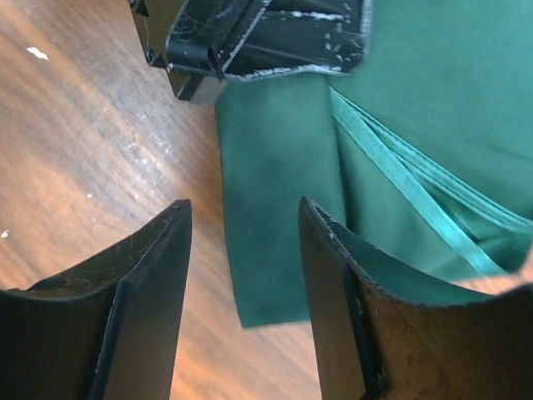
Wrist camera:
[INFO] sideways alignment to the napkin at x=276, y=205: 0.6 inches right
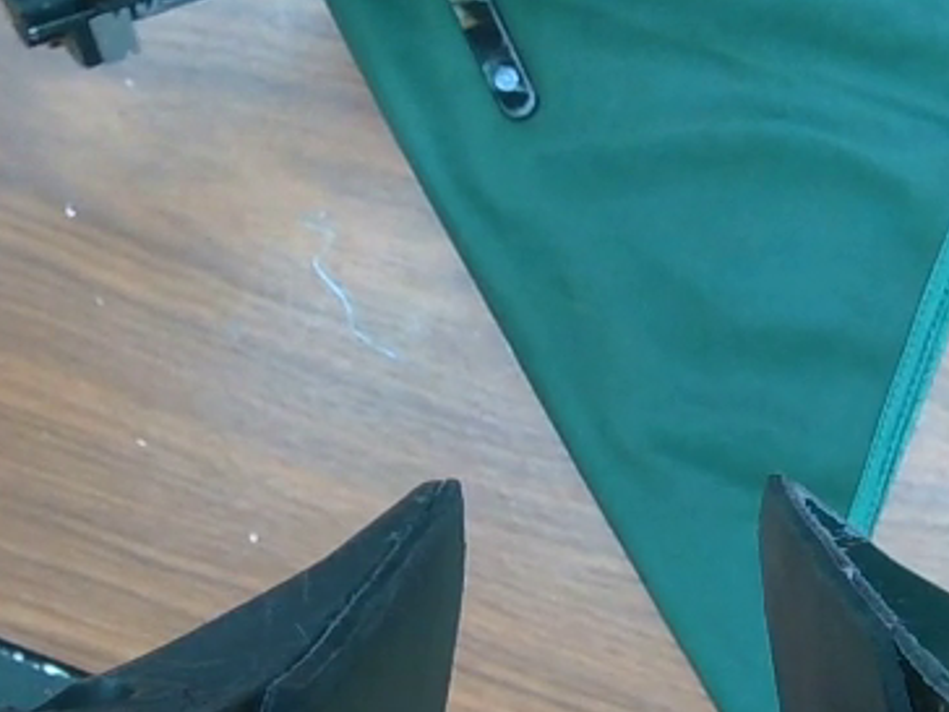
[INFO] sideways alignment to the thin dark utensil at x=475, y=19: 1.6 inches left
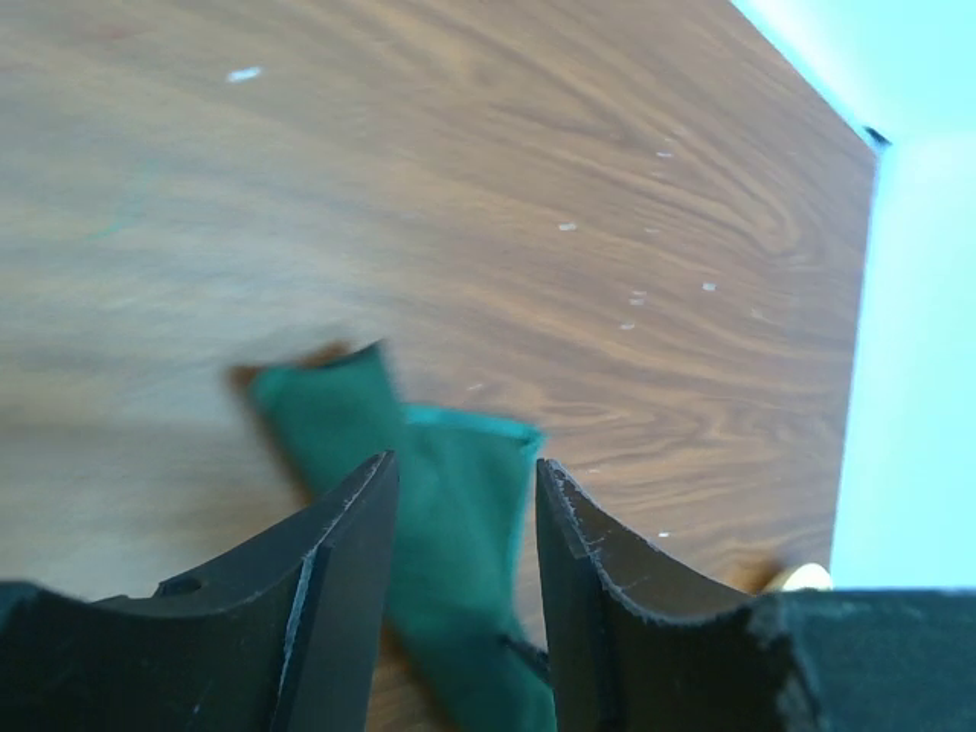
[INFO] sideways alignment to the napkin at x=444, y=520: 0.7 inches left
